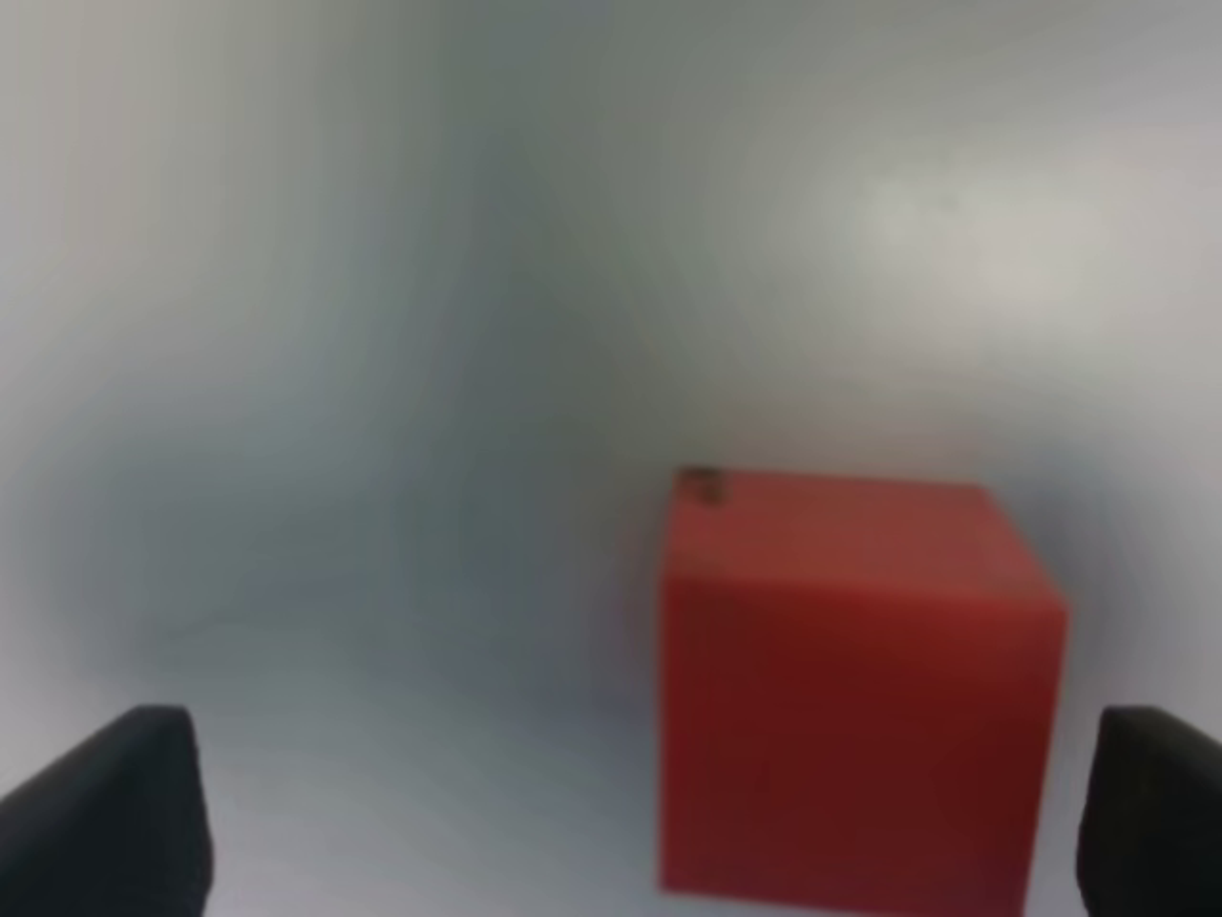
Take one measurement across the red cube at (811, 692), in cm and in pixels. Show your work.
Real size ≈ 3.9 cm
Edges: (660, 683), (1056, 709)
Apparent size = sqrt((1056 - 660)^2 + (709 - 683)^2) = 397 px
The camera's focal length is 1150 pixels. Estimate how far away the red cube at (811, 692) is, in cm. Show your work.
Depth = focal length * real size / apparent size = 1150 * 3.9 / 397 = 11.3 cm
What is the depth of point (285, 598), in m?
0.163
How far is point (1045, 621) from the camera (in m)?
0.111
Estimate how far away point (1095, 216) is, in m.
0.133
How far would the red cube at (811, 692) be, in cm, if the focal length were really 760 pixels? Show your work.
Depth = focal length * real size / apparent size = 760 * 3.9 / 397 = 7.5 cm
